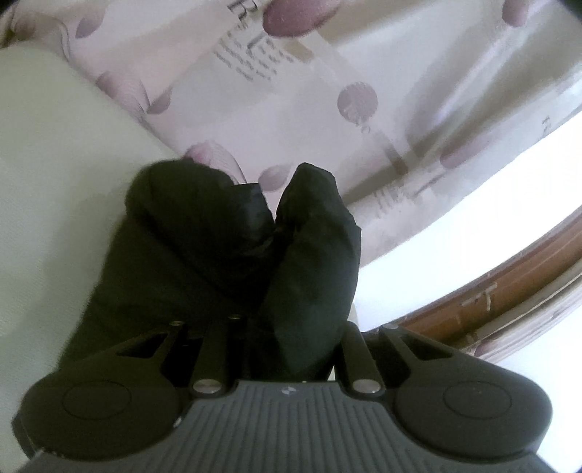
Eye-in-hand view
**Question:** From the viewpoint of this shot, is point (263,67) under 0.73m away? (Y/N)
**Answer:** Y.

**Question:** Estimate depth: point (81,235).
**Answer:** Estimated at 0.266m.

**Question:** Which has the lower depth value, point (86,415) or point (395,285)?
**Answer:** Point (86,415), I think.

**Question:** Checking: how far is point (444,167) from my camera right now?
**Answer:** 0.437m, roughly.

